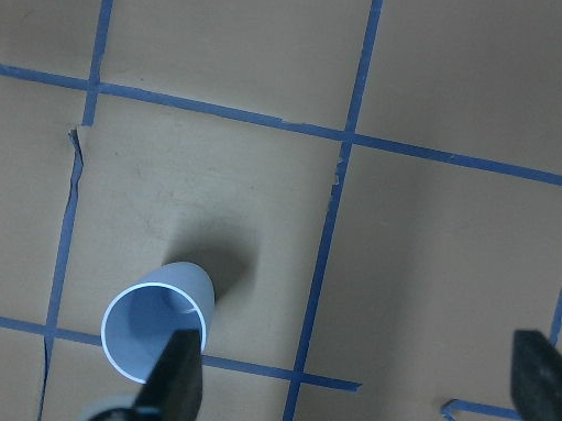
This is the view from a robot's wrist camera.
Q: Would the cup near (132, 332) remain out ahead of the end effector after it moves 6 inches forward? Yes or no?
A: Yes.
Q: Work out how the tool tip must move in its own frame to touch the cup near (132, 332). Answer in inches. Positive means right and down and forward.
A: (-6.4, 4.5, 9.7)
